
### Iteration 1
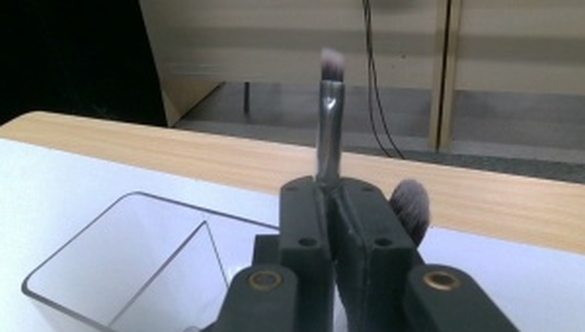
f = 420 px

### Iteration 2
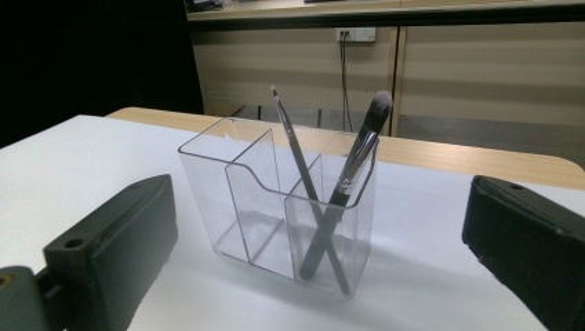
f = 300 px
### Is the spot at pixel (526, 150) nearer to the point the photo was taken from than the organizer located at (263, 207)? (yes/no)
No

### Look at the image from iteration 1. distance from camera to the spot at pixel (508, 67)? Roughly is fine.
4 ft

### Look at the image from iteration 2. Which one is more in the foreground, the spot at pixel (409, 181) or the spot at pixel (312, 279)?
The spot at pixel (312, 279)

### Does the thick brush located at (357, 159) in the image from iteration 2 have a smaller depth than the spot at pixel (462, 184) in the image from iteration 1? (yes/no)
Yes

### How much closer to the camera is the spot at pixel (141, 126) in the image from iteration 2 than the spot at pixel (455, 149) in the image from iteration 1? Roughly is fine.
3 ft

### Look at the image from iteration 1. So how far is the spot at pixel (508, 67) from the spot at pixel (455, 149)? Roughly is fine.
1 ft

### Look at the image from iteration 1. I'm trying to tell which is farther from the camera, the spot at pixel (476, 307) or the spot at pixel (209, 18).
The spot at pixel (209, 18)

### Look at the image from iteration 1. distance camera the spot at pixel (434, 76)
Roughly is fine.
5 ft

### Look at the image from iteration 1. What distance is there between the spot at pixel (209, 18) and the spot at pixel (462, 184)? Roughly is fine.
4 ft

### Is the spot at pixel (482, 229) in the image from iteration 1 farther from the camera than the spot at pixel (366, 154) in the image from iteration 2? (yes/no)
Yes

